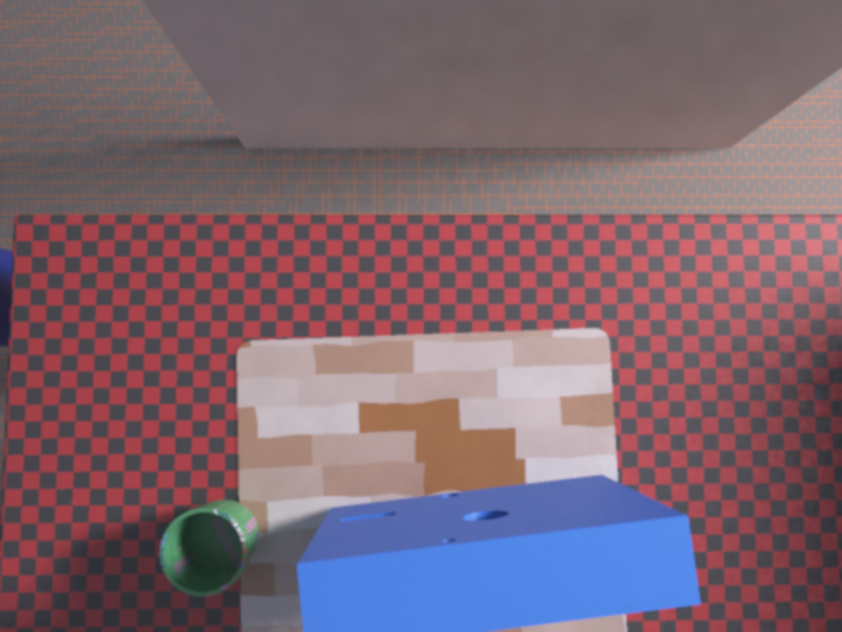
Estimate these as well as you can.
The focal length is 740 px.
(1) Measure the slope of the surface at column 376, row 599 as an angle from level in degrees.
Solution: 0°
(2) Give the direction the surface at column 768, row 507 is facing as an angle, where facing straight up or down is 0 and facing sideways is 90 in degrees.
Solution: 0°
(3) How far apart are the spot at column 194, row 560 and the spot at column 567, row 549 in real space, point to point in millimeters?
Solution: 266 millimetres
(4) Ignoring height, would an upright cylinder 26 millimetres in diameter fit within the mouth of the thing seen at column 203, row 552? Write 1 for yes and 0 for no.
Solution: 1
